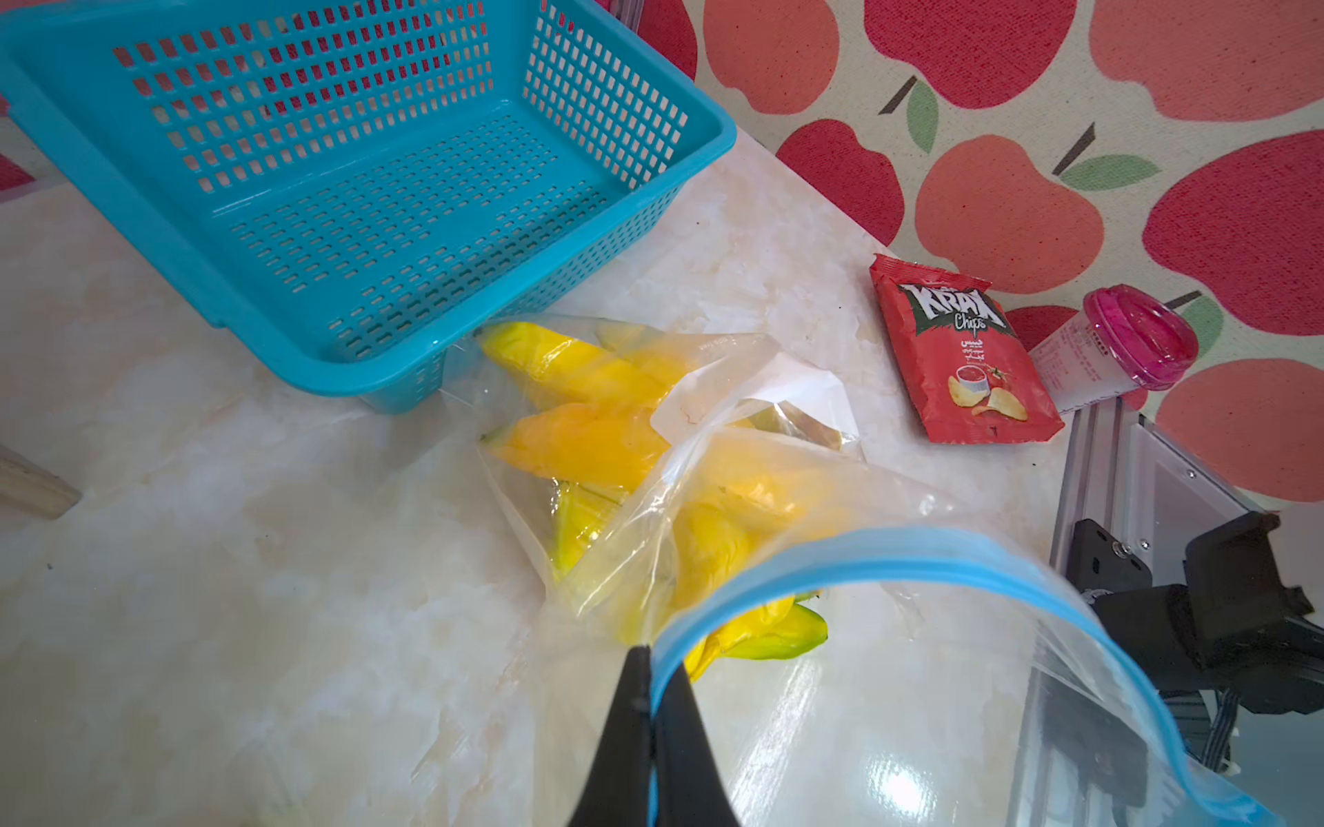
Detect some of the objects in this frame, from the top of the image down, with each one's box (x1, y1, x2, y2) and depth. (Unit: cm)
1. blue plastic basket: [0, 0, 736, 413], 35.9 cm
2. red chips bag: [871, 255, 1063, 444], 43.7 cm
3. pink lidded cup: [1030, 285, 1198, 413], 40.0 cm
4. yellow mango: [477, 322, 669, 407], 24.8 cm

